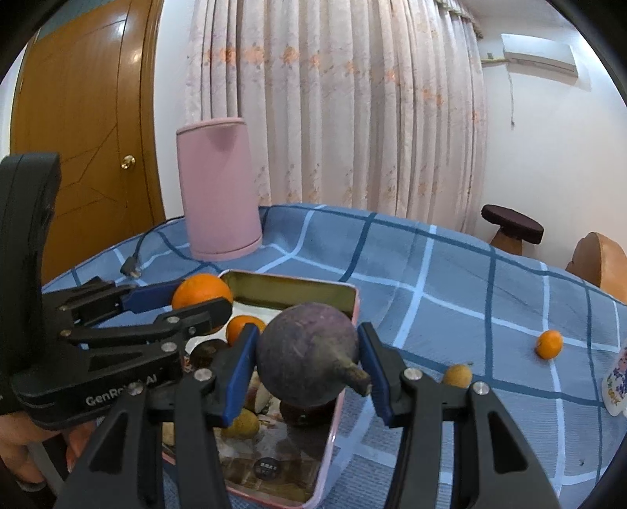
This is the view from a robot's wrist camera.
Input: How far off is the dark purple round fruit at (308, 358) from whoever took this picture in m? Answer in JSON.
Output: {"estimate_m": 0.089}
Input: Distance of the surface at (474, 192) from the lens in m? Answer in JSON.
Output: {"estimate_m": 1.815}
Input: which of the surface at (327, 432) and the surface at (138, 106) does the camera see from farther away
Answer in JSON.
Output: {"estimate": "surface at (138, 106)"}
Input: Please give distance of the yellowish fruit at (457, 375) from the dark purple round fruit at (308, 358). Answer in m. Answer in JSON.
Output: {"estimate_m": 0.155}
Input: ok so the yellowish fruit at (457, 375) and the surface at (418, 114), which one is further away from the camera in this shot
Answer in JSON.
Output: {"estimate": "surface at (418, 114)"}
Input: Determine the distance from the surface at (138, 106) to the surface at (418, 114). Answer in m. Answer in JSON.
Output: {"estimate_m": 1.567}
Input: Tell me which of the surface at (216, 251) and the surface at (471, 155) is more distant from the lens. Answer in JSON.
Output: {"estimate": "surface at (471, 155)"}
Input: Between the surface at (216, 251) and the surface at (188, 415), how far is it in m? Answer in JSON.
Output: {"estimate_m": 0.345}
